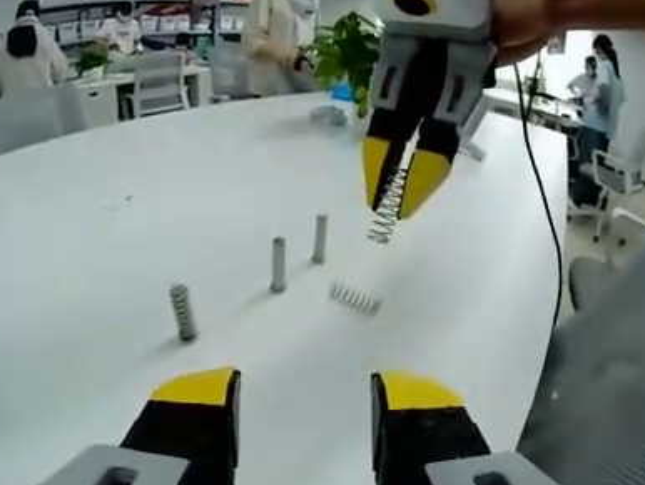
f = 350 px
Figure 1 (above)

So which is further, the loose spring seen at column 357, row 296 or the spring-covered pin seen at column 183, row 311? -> the loose spring
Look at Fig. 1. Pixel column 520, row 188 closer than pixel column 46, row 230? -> no
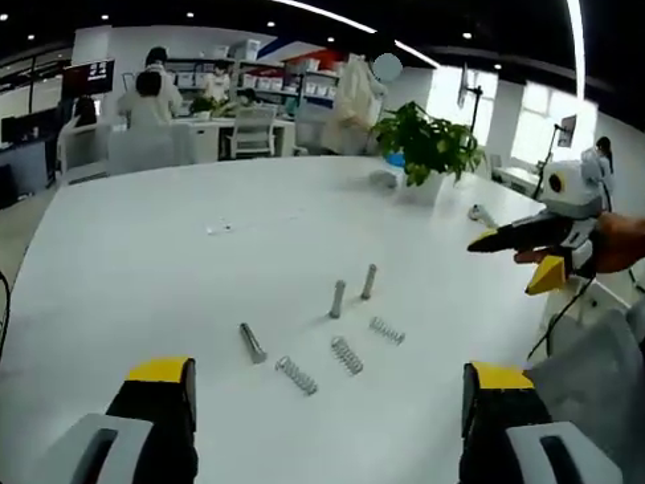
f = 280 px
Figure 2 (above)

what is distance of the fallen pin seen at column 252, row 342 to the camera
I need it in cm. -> 31.8 cm
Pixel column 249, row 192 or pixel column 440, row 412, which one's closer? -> pixel column 440, row 412
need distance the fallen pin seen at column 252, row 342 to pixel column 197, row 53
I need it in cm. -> 569.6 cm
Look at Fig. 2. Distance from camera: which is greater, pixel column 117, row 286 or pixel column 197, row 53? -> pixel column 197, row 53
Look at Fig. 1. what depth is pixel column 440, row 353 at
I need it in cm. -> 29.2 cm
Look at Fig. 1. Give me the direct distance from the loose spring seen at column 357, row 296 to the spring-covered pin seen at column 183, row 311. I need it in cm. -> 17.0 cm
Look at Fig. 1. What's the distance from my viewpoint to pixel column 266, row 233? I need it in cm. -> 44.9 cm
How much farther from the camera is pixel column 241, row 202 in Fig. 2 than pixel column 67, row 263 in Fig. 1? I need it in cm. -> 37.3 cm
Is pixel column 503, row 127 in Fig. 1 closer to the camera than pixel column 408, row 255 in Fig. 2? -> no
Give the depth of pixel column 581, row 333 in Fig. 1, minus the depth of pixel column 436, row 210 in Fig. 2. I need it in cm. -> -61.8 cm
